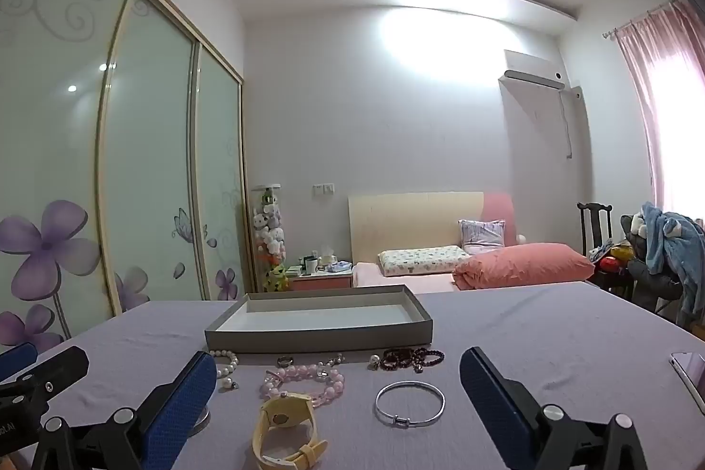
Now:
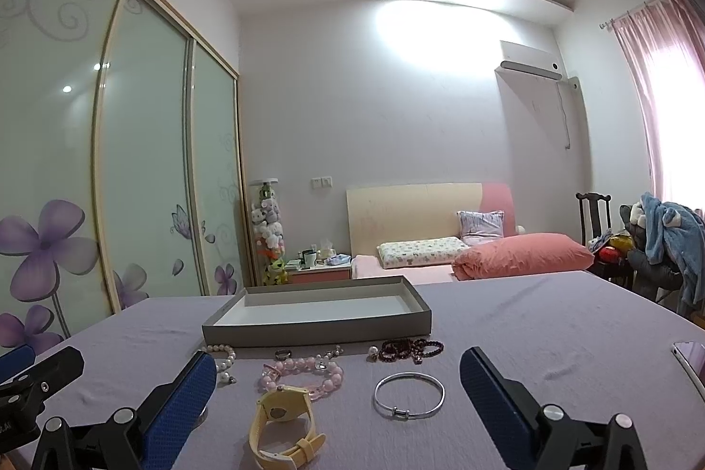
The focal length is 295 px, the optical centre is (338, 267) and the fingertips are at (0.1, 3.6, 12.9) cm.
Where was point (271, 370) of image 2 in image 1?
[274, 377]
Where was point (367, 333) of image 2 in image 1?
[368, 341]
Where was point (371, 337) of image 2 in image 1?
[373, 345]
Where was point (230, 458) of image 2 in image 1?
[232, 463]
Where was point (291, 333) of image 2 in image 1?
[293, 340]
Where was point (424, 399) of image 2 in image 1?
[424, 408]
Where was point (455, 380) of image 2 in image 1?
[455, 387]
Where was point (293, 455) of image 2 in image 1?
[295, 461]
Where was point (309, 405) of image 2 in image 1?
[311, 412]
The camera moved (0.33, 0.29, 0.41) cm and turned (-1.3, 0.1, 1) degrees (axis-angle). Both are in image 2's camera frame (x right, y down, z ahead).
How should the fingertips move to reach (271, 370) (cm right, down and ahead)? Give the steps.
In image 1: (274, 377)
Lens distortion: small
With the camera's turn undone = (274, 377) rotated by (1.3, -0.1, -1) degrees = (276, 371)
Disparity in x = 276 - 271 = 5 px, too small to triangulate
Depth ≈ 31.1 cm
Right of the camera ≈ -7.5 cm
Down from the camera ≈ 11.6 cm
Offset = (right, down, depth) - fingertips = (-7.5, 11.6, 31.1) - (0.1, 3.6, 12.9) = (-7.6, 8.0, 18.2) cm
Between the fingers? no
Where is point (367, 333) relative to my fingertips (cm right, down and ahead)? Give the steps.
In image 1: (368, 341)
Lens distortion: small
With the camera's turn undone = (368, 341) rotated by (1.3, -0.1, -1) degrees = (369, 333)
Disparity in x = 369 - 367 = 2 px, too small to triangulate
Depth ≈ 38.0 cm
Right of the camera ≈ 3.7 cm
Down from the camera ≈ 8.7 cm
Offset = (right, down, depth) - fingertips = (3.7, 8.7, 38.0) - (0.1, 3.6, 12.9) = (3.6, 5.1, 25.1) cm
Between the fingers? no
